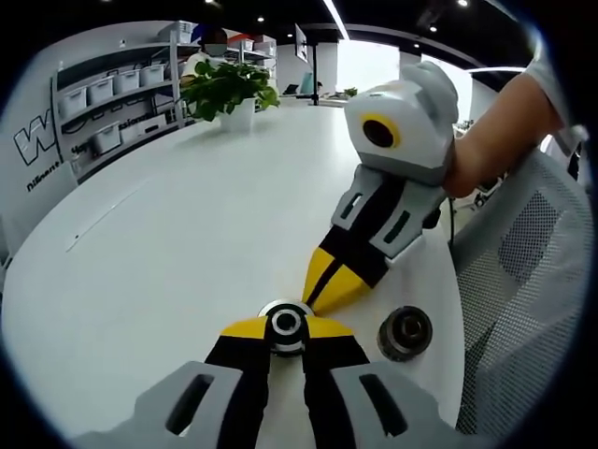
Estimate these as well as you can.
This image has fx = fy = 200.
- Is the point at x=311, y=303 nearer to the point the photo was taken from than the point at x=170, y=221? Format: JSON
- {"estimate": true}
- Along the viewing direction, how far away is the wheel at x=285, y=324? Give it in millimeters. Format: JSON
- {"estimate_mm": 126}
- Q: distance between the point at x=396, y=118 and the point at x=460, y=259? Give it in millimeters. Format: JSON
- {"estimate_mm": 209}
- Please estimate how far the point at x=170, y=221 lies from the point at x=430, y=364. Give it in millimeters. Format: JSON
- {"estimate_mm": 337}
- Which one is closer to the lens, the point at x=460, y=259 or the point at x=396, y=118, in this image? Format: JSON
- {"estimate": "point at x=396, y=118"}
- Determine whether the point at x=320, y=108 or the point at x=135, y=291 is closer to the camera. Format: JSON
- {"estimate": "point at x=135, y=291"}
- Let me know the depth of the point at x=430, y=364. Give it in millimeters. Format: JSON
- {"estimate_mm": 100}
